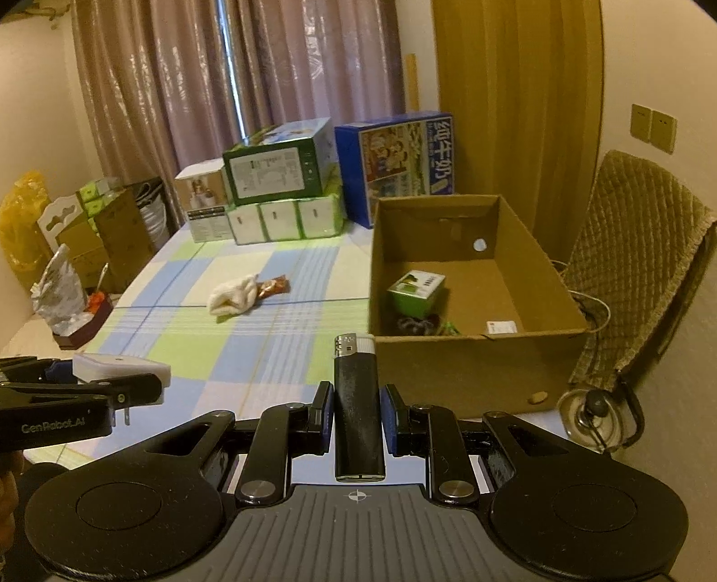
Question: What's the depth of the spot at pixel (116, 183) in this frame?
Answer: 1.326 m.

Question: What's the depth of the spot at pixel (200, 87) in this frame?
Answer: 1.362 m.

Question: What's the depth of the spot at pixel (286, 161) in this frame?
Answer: 0.636 m.

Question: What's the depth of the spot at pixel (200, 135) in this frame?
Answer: 1.525 m.

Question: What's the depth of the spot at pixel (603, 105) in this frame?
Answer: 0.674 m.

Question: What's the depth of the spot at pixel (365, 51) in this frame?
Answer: 1.306 m.

